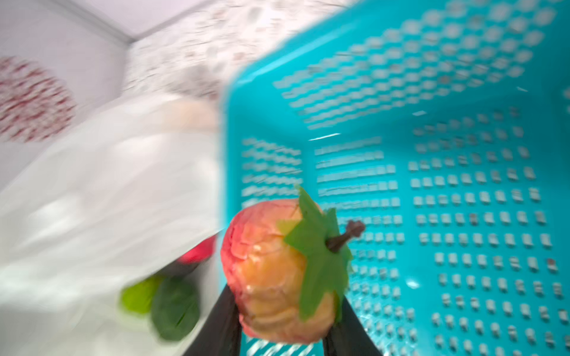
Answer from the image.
Pixel (408, 195) has a depth from the camera of 0.185 m.
Depth comparison of pixel (441, 192) and pixel (490, 46): the farther is pixel (441, 192).
Measured from the camera, pixel (249, 16) is 0.330 m away.
In the comparison between pixel (293, 233) and pixel (282, 152), the closer to the camera is pixel (293, 233).
Taking depth into account, pixel (490, 46) and pixel (408, 195) are 0.113 m apart.
From the lens, pixel (452, 276) is about 0.165 m away.
Going straight from pixel (282, 152) to pixel (249, 16) covers 0.259 m.
